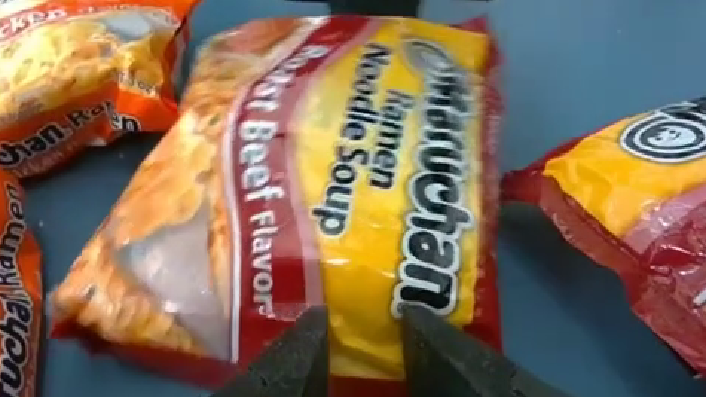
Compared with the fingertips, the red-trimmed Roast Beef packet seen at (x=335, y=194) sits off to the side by 0.8 cm left.
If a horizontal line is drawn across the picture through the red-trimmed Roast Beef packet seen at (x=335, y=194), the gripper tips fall below it.
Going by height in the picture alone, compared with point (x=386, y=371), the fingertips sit higher.
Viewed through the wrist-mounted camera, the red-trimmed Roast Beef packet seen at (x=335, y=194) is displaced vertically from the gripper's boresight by 2.8 cm up.
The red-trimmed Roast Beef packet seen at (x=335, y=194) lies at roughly 11.2 cm from the camera.
